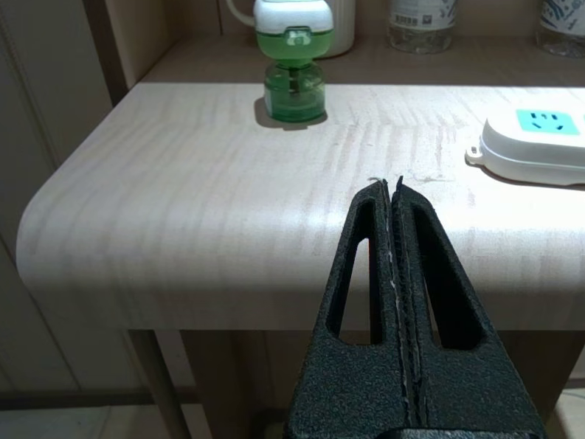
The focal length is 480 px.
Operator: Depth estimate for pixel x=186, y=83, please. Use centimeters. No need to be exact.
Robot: around 43 centimeters
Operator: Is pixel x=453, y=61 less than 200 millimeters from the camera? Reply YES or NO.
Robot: NO
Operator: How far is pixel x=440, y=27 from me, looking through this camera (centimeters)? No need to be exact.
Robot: around 46 centimeters
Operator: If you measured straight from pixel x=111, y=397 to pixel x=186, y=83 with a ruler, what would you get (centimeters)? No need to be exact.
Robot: around 87 centimeters
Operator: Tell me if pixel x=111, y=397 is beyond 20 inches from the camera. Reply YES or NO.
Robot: YES
